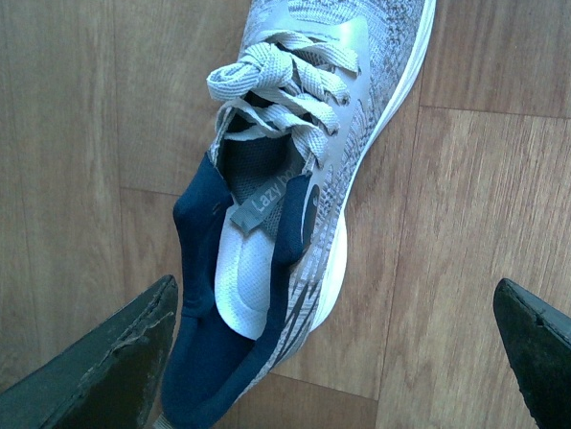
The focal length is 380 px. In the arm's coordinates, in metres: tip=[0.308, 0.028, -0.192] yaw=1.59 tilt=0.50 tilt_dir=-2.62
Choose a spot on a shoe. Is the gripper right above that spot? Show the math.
Shoe: pixel (327, 68)
Going straight down, the gripper lands at: (375, 219)
Offset right in the image ≈ -0.015 m
Offset up in the image ≈ 0.071 m
Image right, in the arm's axes = (cos(yaw), sin(yaw)) = (cos(1.59), sin(1.59)) = (-0.019, 1.000)
Image up, in the arm's axes = (-sin(yaw), cos(yaw)) = (-1.000, -0.019)
Move = offset right × image right + offset up × image up = -0.015 × (-0.019, 1.000) + 0.071 × (-1.000, -0.019) = (-0.071, -0.016) m
Goal = tip + move = (0.308, 0.028) + (-0.071, -0.016) = (0.237, 0.012) m
Distance to move = √((-0.071)² + (-0.016)²) = 0.073 m
Lined up (within 0.02 m)? 0.073 ≥ 0.02, so no
